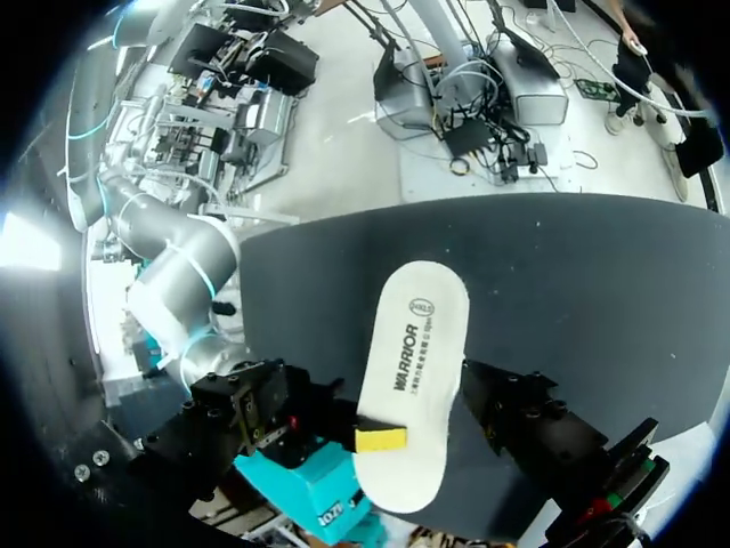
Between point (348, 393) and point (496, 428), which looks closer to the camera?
point (496, 428)

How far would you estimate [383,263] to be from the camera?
1.158ft

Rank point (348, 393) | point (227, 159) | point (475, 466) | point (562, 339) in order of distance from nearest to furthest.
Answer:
point (562, 339) < point (475, 466) < point (348, 393) < point (227, 159)

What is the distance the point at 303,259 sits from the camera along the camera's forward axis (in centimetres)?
44.6

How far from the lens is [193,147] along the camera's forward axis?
248.1 cm

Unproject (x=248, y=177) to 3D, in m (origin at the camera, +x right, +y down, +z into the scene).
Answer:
(-1.094, -0.909, 1.775)

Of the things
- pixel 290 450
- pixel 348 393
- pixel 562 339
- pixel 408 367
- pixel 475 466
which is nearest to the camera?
pixel 408 367

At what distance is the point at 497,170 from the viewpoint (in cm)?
77.3

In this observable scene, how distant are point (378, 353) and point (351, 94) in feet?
5.52

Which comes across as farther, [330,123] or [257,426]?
[330,123]

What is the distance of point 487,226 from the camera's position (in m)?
0.27

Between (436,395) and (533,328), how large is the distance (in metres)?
0.18

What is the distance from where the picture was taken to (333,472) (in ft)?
1.00

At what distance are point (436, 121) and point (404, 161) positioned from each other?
0.841ft

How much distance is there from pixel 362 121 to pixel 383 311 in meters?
1.42

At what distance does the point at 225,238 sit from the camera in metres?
0.27

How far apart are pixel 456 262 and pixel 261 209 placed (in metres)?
1.87

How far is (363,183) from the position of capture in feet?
3.99

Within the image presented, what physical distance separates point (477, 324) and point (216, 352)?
1.037ft

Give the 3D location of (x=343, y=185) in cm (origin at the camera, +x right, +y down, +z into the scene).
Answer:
(-16.4, -54.4, 129.2)

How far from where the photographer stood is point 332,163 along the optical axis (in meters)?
1.34

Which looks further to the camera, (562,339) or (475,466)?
(475,466)

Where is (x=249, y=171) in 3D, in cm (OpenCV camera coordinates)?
(-108.5, -96.1, 176.4)
